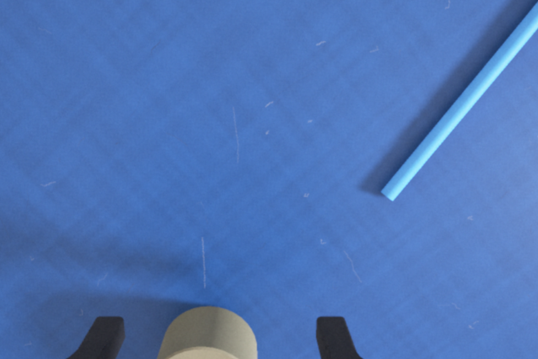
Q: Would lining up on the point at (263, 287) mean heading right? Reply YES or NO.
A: YES
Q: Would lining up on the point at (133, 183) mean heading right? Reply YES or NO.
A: NO
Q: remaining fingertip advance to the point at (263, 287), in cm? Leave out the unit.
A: 2.8
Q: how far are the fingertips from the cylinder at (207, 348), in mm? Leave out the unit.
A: 9
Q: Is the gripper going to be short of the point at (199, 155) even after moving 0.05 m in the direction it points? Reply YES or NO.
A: NO
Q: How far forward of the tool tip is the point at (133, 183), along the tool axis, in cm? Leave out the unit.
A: 2.9
